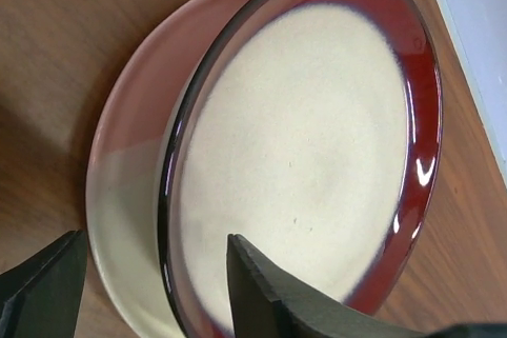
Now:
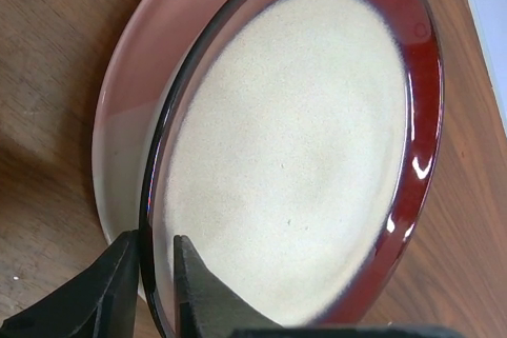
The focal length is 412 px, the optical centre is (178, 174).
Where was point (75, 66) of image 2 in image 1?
[72, 112]
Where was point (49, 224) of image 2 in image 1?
hidden
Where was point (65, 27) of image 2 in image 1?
[64, 78]
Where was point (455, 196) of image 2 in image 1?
[450, 231]
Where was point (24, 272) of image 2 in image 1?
hidden
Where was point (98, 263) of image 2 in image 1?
on the gripper
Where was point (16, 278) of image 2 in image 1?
hidden
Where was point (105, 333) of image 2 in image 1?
on the gripper
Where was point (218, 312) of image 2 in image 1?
on the gripper
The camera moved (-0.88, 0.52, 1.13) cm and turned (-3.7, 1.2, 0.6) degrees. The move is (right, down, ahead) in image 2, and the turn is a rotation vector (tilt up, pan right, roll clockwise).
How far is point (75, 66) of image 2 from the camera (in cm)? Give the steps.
Same point in image 1: (72, 112)
Lens distortion: small
Corrected for the turn = (72, 112) rotated by (3.7, -1.2, -0.6) degrees = (61, 85)
Disparity in y = 85 − 66 = 19 px
Pixels from centre = 85 − 174 = -89 px
Depth = (focal length × move down − pixels from centre × move ahead) / disparity = (412 × 0.52 − (-89) × 1.13) / 19 = (214.24 − (-100.57)) / 19 = 314.81 / 19 = 16.6 cm
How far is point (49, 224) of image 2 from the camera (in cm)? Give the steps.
Same point in image 1: hidden, so can't triangulate
Estimated depth ≈ 17.2 cm
